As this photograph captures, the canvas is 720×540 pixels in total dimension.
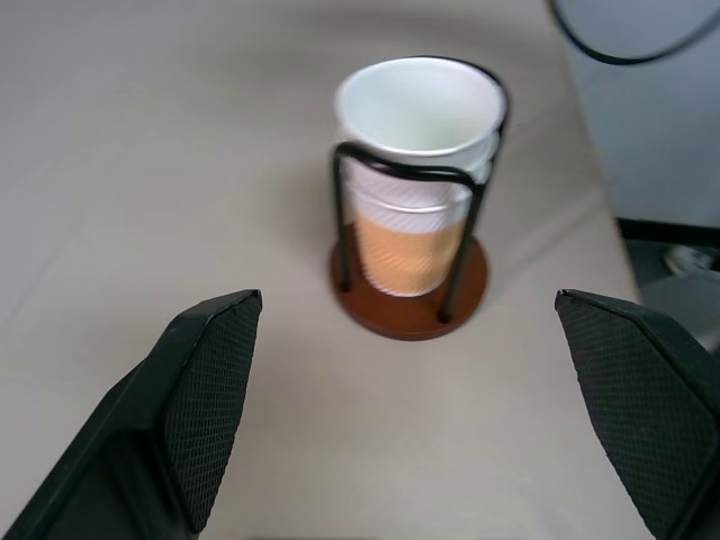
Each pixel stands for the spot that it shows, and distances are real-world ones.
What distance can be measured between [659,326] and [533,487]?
0.179 meters

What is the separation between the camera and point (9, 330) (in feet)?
0.939

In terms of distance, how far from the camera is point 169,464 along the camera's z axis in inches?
2.37

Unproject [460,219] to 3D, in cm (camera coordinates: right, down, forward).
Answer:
(5.1, -2.6, 22.5)

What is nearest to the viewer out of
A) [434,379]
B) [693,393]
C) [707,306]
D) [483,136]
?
[693,393]

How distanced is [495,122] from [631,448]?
6.41 inches

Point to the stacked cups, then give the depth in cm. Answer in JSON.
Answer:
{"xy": [404, 250], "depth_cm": 23.6}

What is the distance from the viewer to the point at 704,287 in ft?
1.370

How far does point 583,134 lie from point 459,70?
0.209 meters

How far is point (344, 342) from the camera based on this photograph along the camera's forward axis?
27.2 centimetres

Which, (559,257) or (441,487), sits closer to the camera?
(441,487)

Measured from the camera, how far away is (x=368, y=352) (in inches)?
10.55

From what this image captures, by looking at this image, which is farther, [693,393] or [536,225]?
[536,225]

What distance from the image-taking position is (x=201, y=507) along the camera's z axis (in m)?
0.069

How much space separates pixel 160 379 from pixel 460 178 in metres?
0.146

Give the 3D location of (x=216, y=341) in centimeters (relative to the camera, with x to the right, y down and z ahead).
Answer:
(-2.5, 1.2, 7.6)

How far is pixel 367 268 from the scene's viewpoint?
10.79 inches

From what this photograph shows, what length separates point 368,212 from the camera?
0.221m
